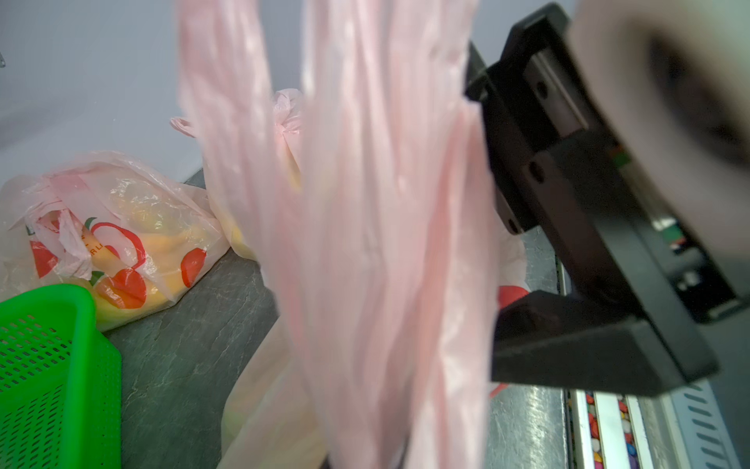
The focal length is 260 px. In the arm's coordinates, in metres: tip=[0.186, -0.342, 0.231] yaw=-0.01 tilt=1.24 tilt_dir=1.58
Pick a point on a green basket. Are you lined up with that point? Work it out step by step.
Green basket: at (71, 394)
Spot straight below the gripper: (395, 458)
Offset right in the picture: about -0.255 m
Offset up in the picture: about 0.030 m
Picture right, in the arm's axes = (cos(yaw), sin(yaw)) = (cos(-0.01), sin(-0.01)) = (1.000, -0.010)
Picture up, in the arm's axes = (-sin(yaw), cos(yaw)) = (0.010, 1.000)
Move = offset right * picture right + offset up * picture up = -0.255 * (1.000, -0.010) + 0.030 * (0.010, 1.000) = (-0.255, 0.033) m
Goal = tip + move = (0.186, -0.342) + (-0.255, 0.033) = (-0.069, -0.309) m
Distance to move = sqrt((-0.255)^2 + 0.033^2) = 0.257 m
Lined up (within 0.02 m)? 0.257 >= 0.02, so no
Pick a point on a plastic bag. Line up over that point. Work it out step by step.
Plastic bag: at (102, 227)
Spot straight below the gripper: (395, 458)
Offset right in the picture: about -0.330 m
Offset up in the picture: about 0.190 m
Picture right, in the arm's axes = (cos(yaw), sin(yaw)) = (cos(-0.01), sin(-0.01)) = (1.000, -0.010)
Picture up, in the arm's axes = (-sin(yaw), cos(yaw)) = (0.010, 1.000)
Move = offset right * picture right + offset up * picture up = -0.330 * (1.000, -0.010) + 0.190 * (0.010, 1.000) = (-0.328, 0.193) m
Goal = tip + move = (0.186, -0.342) + (-0.328, 0.193) = (-0.142, -0.149) m
Distance to move = sqrt((-0.328)^2 + 0.193^2) = 0.381 m
Lined up to begin with (within 0.02 m)? 0.381 >= 0.02, so no
